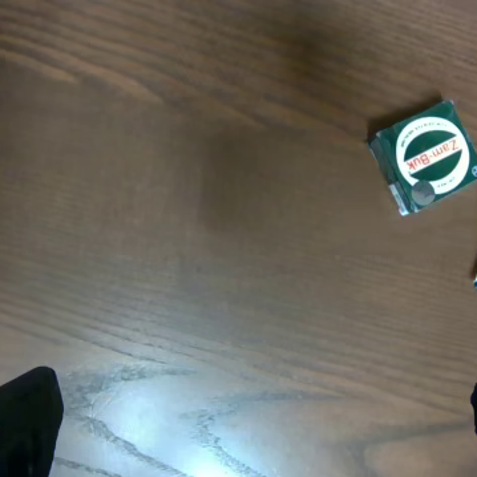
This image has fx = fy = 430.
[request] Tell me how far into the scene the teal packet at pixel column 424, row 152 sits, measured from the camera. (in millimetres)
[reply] 304 millimetres
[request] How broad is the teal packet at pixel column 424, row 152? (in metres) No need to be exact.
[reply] 0.06 metres
